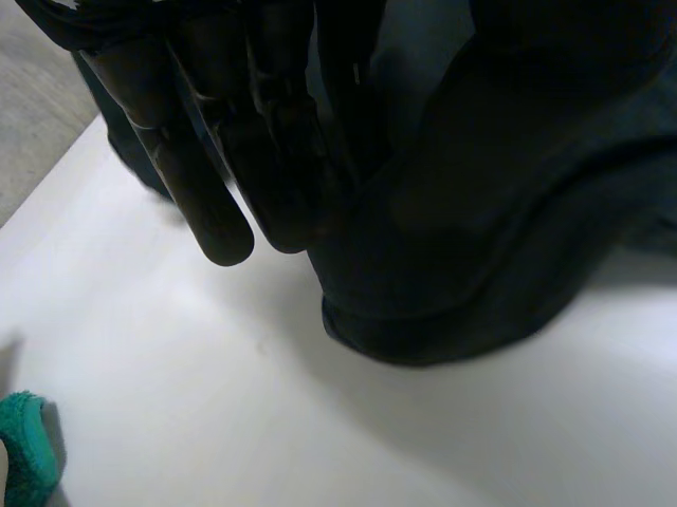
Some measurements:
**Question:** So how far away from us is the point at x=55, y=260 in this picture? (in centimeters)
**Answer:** 35.7 centimetres

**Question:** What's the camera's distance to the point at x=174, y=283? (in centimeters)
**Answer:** 24.4 centimetres

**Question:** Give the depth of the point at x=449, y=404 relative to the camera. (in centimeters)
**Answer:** 13.8 centimetres

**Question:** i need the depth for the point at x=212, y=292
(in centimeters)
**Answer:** 22.2 centimetres

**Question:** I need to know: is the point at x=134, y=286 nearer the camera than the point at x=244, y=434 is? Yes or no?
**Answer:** No

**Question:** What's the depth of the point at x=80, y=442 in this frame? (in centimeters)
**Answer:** 20.8 centimetres

